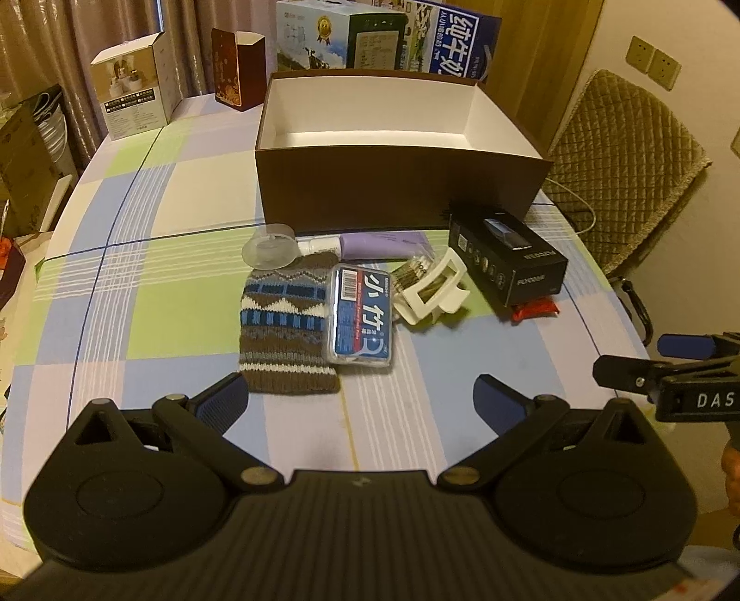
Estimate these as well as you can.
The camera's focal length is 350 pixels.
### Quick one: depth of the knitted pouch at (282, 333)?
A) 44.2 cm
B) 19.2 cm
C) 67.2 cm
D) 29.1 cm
D) 29.1 cm

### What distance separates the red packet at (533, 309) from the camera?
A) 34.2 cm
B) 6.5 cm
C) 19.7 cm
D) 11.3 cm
A) 34.2 cm

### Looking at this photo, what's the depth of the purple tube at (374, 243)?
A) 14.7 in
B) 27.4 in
A) 14.7 in

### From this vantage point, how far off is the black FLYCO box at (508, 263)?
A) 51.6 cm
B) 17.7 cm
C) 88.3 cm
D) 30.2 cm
D) 30.2 cm

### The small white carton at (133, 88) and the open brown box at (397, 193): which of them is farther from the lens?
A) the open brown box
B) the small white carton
B) the small white carton

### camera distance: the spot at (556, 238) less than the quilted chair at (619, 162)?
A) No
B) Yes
B) Yes

